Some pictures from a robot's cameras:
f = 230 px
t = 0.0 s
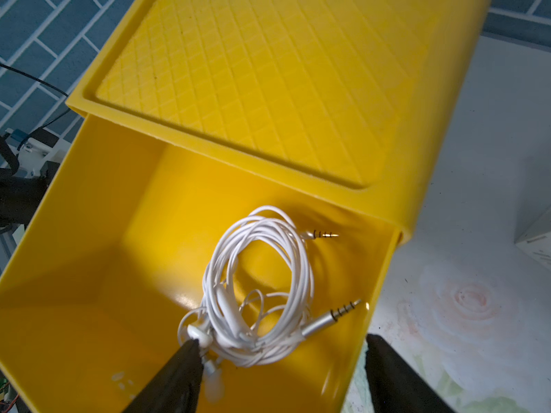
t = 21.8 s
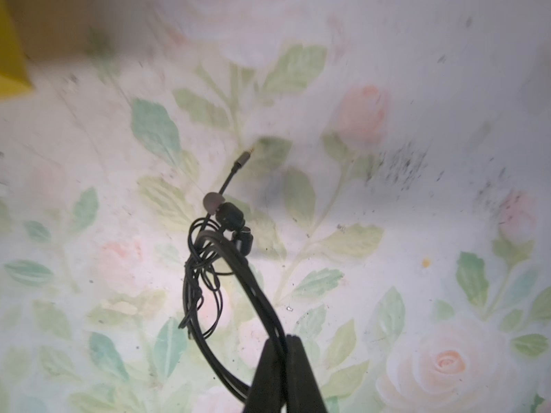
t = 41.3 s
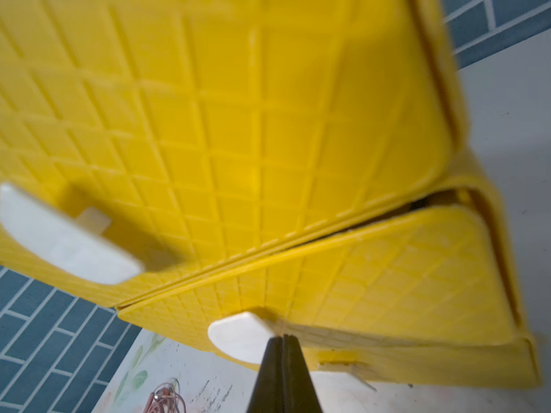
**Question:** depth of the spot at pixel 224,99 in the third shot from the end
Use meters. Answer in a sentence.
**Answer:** Along the camera's viewing axis, the spot at pixel 224,99 in the third shot from the end is 0.105 meters out.

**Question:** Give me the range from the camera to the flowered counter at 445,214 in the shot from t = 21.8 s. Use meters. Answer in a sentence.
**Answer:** In camera coordinates, the flowered counter at 445,214 in the shot from t = 21.8 s has a depth of 0.193 meters.

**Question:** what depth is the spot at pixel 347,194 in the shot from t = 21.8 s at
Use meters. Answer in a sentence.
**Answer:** Relative to the camera, the spot at pixel 347,194 in the shot from t = 21.8 s sits at a depth of 0.188 meters.

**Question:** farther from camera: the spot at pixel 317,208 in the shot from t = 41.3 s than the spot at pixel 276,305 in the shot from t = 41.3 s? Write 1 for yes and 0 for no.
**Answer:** 0

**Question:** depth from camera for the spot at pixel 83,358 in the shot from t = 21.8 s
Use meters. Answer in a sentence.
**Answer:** Seen from the camera, the spot at pixel 83,358 in the shot from t = 21.8 s lies at a depth of 0.192 meters.

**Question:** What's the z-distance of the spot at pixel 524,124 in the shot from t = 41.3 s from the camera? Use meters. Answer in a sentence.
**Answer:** From the look of it, the spot at pixel 524,124 in the shot from t = 41.3 s is 0.201 meters from the camera.

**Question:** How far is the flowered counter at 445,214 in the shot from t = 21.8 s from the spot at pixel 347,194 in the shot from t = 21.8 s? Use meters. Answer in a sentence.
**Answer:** The straight-line distance between the flowered counter at 445,214 in the shot from t = 21.8 s and the spot at pixel 347,194 in the shot from t = 21.8 s is 0.085 meters.

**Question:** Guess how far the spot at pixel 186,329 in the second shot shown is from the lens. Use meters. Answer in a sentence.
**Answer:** The distance between the lens and the spot at pixel 186,329 in the second shot shown is 0.193 meters.

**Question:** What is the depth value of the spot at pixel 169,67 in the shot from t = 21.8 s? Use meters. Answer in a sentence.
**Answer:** From the look of it, the spot at pixel 169,67 in the shot from t = 21.8 s is 0.174 meters from the camera.

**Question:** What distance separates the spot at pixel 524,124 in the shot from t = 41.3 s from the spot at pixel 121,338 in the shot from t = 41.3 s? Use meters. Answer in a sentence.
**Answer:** The straight-line distance between the spot at pixel 524,124 in the shot from t = 41.3 s and the spot at pixel 121,338 in the shot from t = 41.3 s is 0.747 meters.

